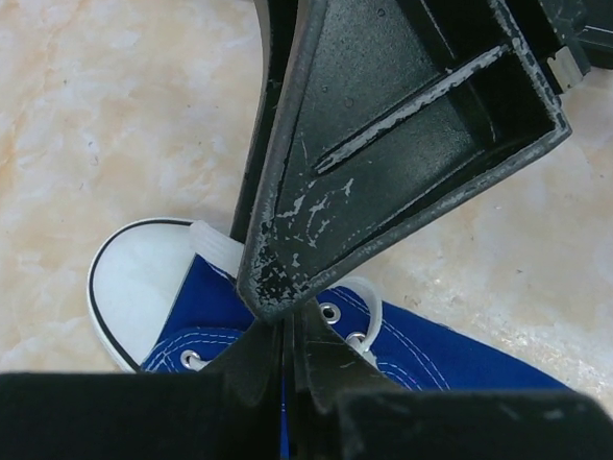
> In the approach direction, what's the distance between the fingertips and the shoe at (169,313)?
approx. 2.4cm
> Relative to where the hand is now, is the shoe at (169,313) left or right?
left
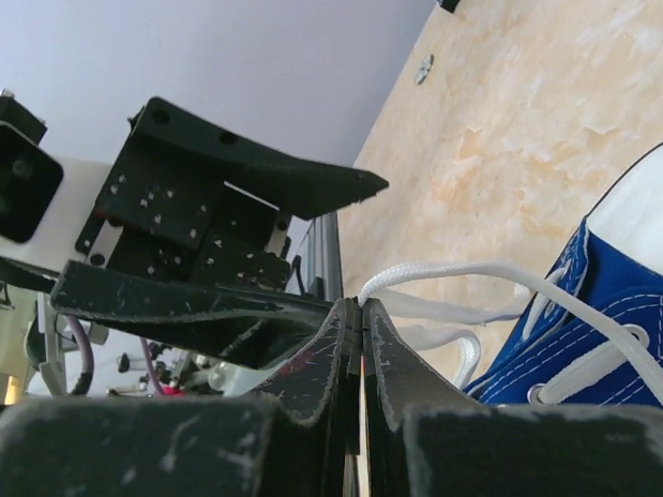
> Relative to where the hand is now, is the shoe at (662,325) left or right?
right
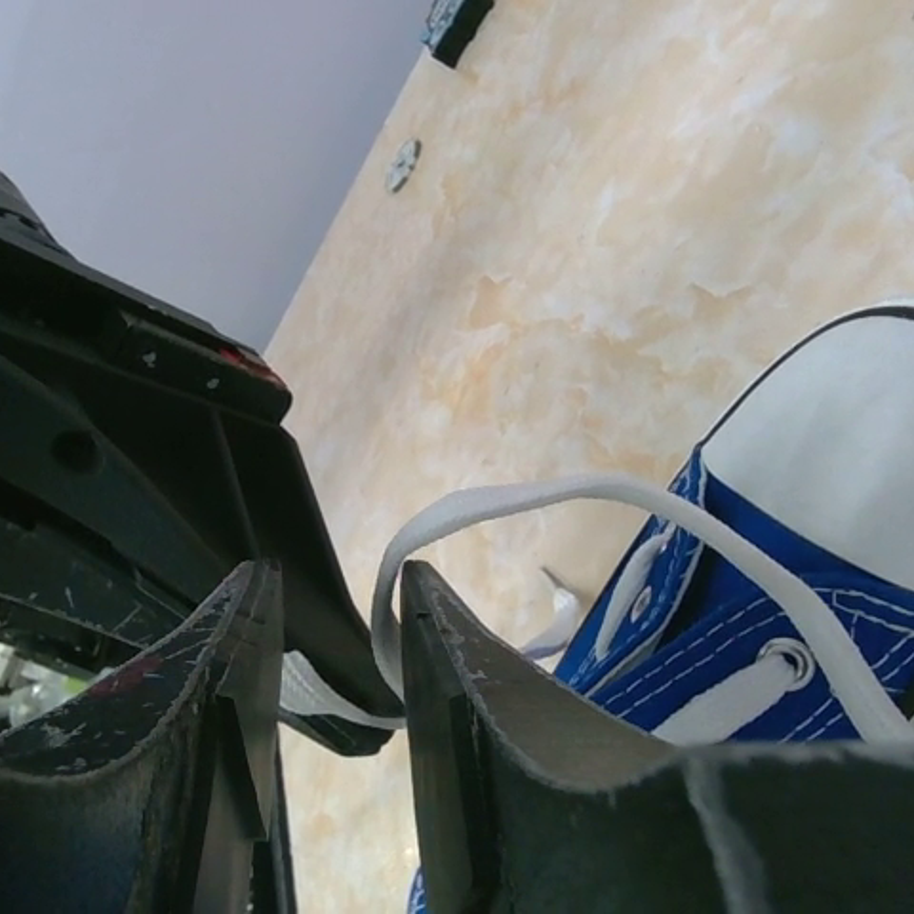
> Relative to where the hand is now, is the shoe at (848,585) left or right?
right
